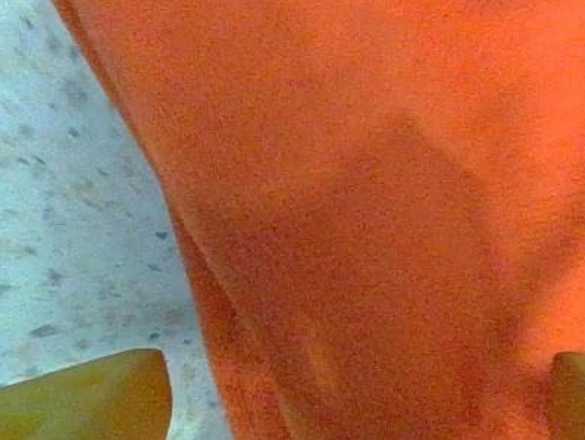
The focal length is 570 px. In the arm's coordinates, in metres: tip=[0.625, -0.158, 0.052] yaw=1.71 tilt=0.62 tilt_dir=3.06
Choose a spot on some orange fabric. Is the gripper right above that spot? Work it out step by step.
Orange fabric: pixel (463, 89)
Going straight down, the gripper lands at: (346, 369)
Error right in the picture ≈ 0.020 m
Error up in the picture ≈ 0.052 m
Picture right, in the arm's axes = (cos(yaw), sin(yaw)) = (cos(1.71), sin(1.71)) = (-0.139, 0.990)
Picture up, in the arm's axes = (-sin(yaw), cos(yaw)) = (-0.990, -0.139)
Move = error right × picture right + error up × picture up = 0.020 × (-0.139, 0.990) + 0.052 × (-0.990, -0.139) = (-0.054, 0.013) m
Goal = tip + move = (0.625, -0.158) + (-0.054, 0.013) = (0.571, -0.145) m
Length of the move = √((-0.054)² + 0.013²) = 0.056 m
Lined up (within 0.02 m)? 0.056 ≥ 0.02, so no
